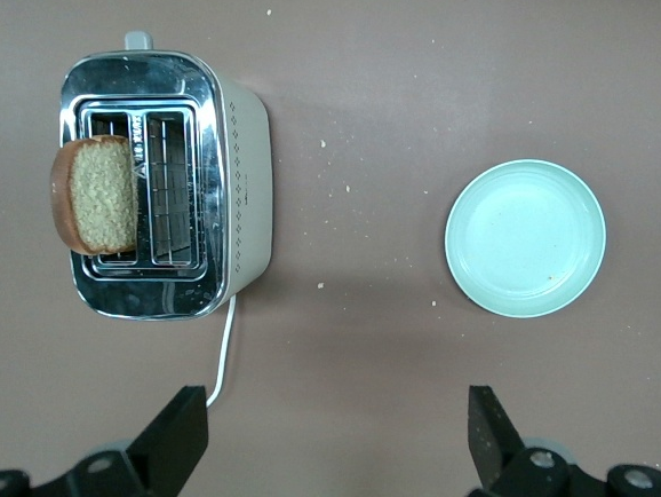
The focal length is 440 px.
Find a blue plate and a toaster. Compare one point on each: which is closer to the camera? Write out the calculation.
Blue plate: at (525, 233), depth ≈ 56.3 cm
Toaster: at (194, 127), depth ≈ 39.1 cm
Depths: 39.1 < 56.3
Closer to the camera: toaster
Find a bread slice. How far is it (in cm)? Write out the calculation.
Pixel: (93, 182)
Edge pixels: (94, 136), (94, 254)
Size in pixels = 254 − 136 = 118 px
True size ≈ 10.2 cm
Depth = focal length × true size / size in pixels = 440 × 10.2 / 118 = 38.0 cm
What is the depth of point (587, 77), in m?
0.544
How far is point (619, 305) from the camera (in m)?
0.573
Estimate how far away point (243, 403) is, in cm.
61.2
